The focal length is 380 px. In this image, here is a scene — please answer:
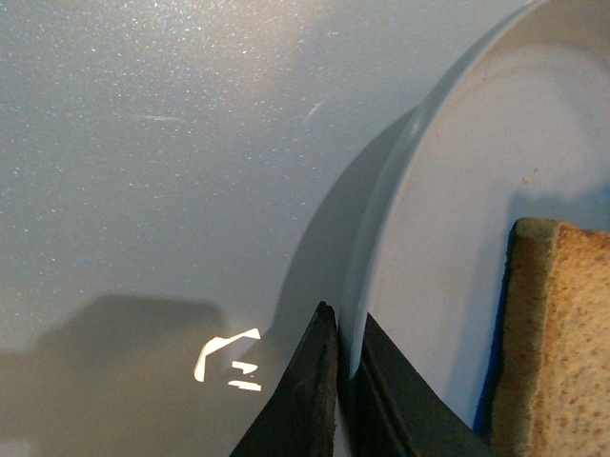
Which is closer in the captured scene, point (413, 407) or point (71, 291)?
point (413, 407)

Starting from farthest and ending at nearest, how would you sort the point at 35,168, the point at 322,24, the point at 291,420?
the point at 322,24 → the point at 35,168 → the point at 291,420

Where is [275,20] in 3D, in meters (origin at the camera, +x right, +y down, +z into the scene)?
(-0.008, -0.063, 0.111)

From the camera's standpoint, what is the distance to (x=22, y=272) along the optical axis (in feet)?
0.32

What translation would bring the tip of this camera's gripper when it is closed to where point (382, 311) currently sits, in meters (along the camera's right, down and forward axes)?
(0.014, 0.002, 0.010)

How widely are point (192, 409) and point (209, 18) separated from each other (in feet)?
0.38

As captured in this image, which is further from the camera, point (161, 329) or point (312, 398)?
point (161, 329)

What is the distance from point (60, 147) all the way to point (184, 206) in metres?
0.03

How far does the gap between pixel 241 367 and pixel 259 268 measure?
0.03 m

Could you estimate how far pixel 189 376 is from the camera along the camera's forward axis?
11.4cm

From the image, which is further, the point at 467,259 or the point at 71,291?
the point at 467,259

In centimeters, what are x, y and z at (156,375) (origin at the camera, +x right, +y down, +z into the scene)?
(-4.3, 4.2, 11.1)

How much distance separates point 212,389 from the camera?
0.383ft

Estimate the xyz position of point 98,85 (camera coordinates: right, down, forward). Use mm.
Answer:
(-53, -39, 98)

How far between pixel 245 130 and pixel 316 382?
0.07m

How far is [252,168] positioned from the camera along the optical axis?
0.374 ft

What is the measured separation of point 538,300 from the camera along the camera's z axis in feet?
0.39

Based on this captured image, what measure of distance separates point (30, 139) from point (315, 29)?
0.09 m

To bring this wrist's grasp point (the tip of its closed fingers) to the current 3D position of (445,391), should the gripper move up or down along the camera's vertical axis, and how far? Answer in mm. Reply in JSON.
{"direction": "down", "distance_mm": 30}

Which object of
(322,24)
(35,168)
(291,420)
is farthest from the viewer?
(322,24)

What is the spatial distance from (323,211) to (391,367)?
0.191ft

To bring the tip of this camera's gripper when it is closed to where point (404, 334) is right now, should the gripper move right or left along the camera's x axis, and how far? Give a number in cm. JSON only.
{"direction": "right", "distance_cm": 2.1}

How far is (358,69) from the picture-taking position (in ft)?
0.40

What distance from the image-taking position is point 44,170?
0.315 ft

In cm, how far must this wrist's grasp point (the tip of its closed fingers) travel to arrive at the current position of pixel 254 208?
4.0

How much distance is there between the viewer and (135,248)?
105 millimetres

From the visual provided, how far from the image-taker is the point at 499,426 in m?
0.12
